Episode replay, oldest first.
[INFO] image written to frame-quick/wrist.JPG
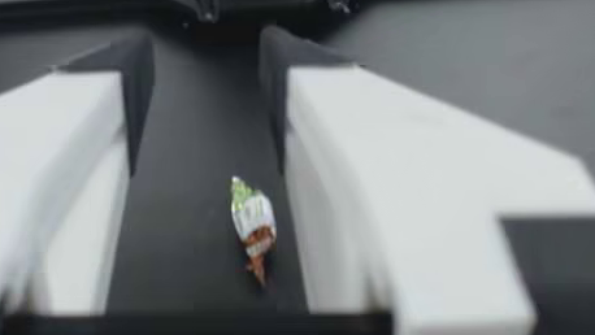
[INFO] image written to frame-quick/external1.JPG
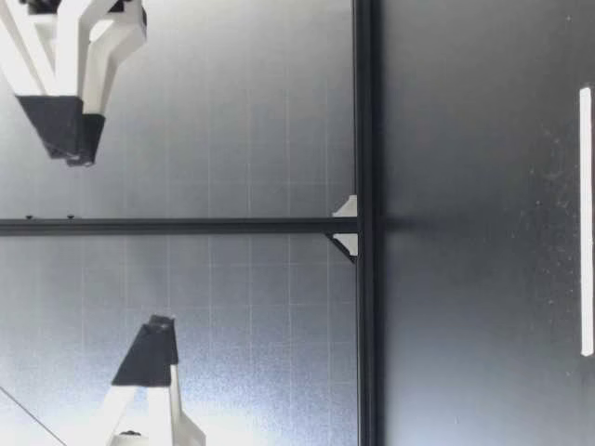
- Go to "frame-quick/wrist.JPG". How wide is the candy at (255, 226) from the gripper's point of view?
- 22 mm.
